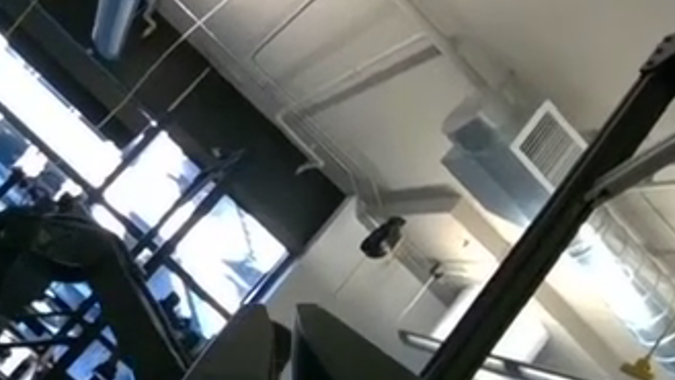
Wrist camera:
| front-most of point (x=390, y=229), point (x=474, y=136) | point (x=474, y=136) |
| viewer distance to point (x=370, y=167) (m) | 5.15 |
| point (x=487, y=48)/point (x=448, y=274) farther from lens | point (x=448, y=274) |
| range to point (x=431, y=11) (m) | 3.37 |
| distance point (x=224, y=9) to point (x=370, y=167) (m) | 1.59 |
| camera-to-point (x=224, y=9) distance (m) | 4.55 |
